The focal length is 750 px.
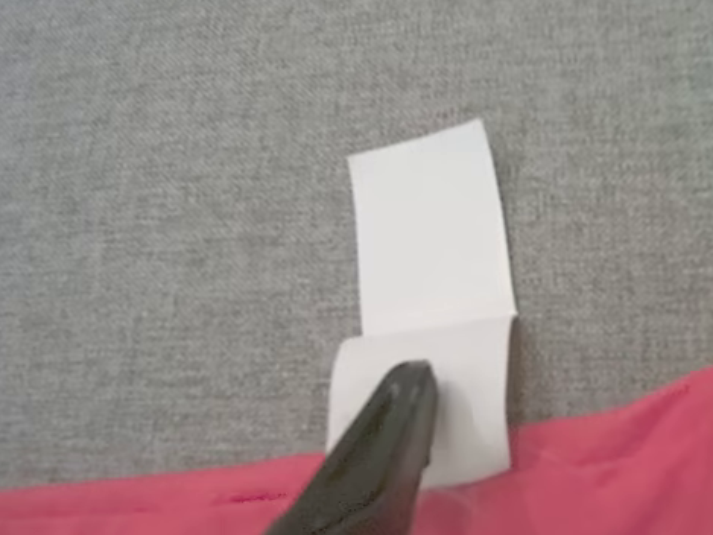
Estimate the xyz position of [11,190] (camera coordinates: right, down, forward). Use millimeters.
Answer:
(-65, -15, 171)

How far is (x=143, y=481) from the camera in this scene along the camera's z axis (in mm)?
132

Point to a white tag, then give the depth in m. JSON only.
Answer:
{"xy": [434, 248], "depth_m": 0.123}

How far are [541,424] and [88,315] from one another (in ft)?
0.28

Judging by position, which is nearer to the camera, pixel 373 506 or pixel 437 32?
pixel 373 506

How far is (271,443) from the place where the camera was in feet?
0.41

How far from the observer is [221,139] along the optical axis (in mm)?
153

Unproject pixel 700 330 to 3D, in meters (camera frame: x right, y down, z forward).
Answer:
(0.049, 0.009, 0.100)

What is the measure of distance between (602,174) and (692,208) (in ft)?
0.05

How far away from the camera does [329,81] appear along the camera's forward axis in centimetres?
14.7

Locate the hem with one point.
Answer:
(646,446)

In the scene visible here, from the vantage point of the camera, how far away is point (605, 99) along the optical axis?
0.12 m

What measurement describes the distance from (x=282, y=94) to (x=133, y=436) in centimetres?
6.6

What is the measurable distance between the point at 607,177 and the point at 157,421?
8.4 centimetres

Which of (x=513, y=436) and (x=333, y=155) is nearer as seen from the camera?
(x=513, y=436)

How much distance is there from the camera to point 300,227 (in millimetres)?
137

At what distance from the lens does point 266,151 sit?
147 millimetres

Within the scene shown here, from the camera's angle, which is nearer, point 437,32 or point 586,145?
point 586,145

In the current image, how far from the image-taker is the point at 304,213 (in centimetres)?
13.8
